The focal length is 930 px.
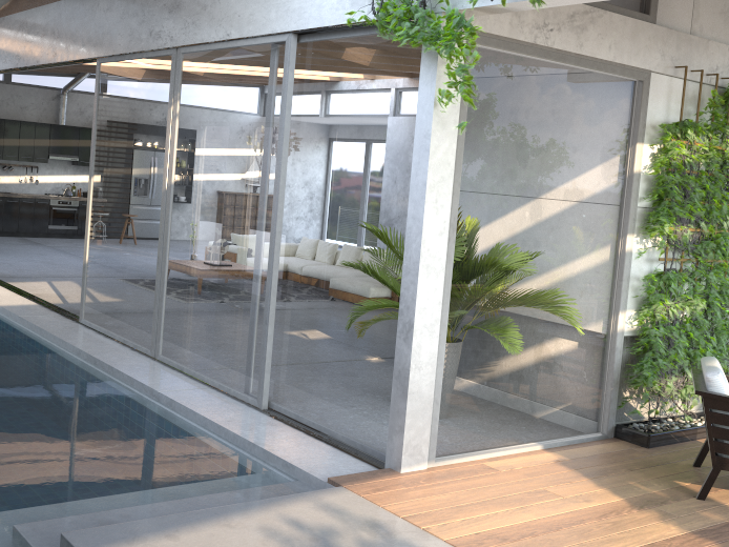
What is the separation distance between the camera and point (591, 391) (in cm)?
667

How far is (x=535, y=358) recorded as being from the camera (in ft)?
20.5

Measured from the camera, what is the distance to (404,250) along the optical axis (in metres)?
5.56

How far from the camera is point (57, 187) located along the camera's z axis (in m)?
19.4

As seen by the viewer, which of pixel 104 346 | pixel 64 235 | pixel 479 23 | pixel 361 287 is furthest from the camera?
pixel 64 235

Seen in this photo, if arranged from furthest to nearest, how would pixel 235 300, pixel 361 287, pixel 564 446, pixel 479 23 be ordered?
1. pixel 235 300
2. pixel 564 446
3. pixel 361 287
4. pixel 479 23

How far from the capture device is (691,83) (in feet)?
22.6

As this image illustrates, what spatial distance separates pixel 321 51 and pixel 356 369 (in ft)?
7.24

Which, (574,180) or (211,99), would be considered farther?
(211,99)

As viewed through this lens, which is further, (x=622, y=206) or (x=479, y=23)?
(x=622, y=206)

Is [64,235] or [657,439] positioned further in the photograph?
[64,235]

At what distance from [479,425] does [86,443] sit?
2.49m

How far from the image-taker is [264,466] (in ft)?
18.9

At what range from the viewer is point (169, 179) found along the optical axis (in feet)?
26.5

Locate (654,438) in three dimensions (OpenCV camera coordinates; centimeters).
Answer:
(206, 116, 664)

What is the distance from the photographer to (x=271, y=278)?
674 cm

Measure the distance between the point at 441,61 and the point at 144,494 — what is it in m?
2.94

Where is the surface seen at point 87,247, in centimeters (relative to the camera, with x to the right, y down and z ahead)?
(-285, -27, 958)

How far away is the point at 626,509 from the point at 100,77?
6.71m

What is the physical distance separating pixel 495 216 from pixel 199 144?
2930mm

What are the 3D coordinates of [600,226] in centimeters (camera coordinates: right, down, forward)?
(165, -33, 650)

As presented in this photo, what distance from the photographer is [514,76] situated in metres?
5.80

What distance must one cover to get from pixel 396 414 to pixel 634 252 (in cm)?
232
